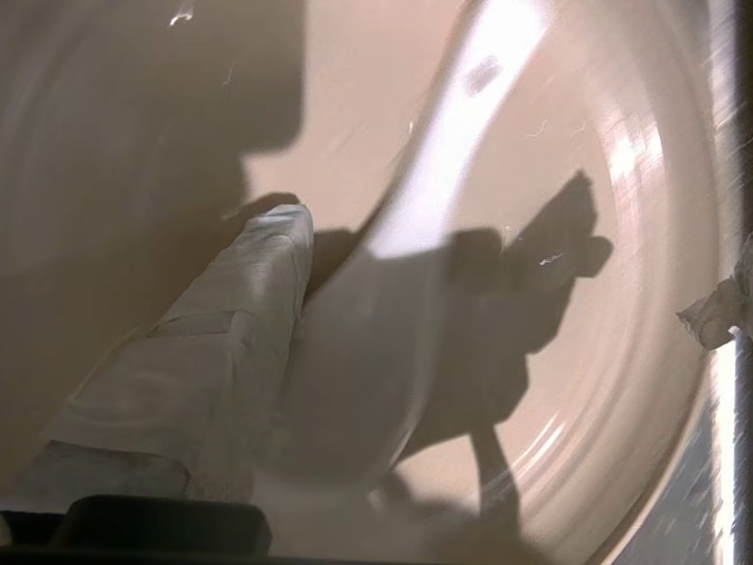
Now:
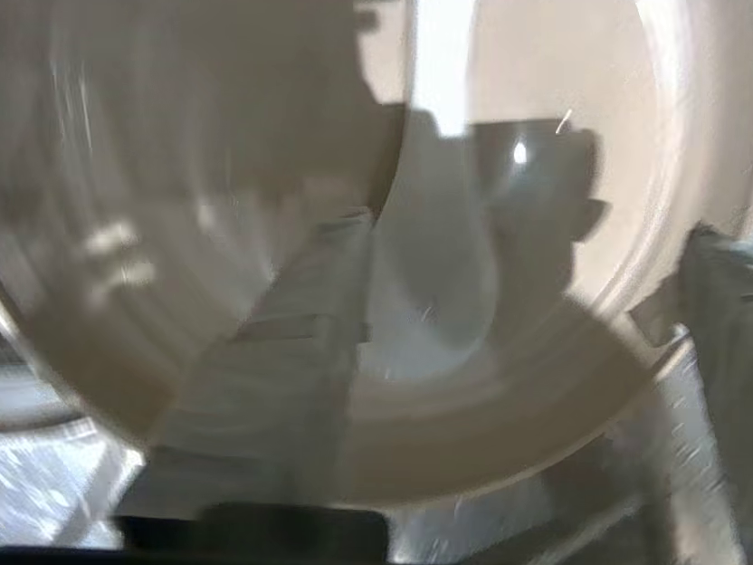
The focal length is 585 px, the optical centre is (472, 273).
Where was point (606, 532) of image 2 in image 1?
out of view
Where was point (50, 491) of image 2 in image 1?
out of view
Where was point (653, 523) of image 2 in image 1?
out of view
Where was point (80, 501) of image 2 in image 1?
out of view
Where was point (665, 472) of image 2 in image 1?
out of view
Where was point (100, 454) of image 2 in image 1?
out of view
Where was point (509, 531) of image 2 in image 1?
out of view
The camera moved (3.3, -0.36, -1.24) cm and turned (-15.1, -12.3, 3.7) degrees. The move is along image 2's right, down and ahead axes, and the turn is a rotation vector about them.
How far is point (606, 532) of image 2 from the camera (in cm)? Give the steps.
Match in image 1: out of view, so can't triangulate
Estimated depth ≈ 23.0 cm
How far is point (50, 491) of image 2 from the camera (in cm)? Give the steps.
Match in image 1: out of view, so can't triangulate
Estimated depth ≈ 16.5 cm
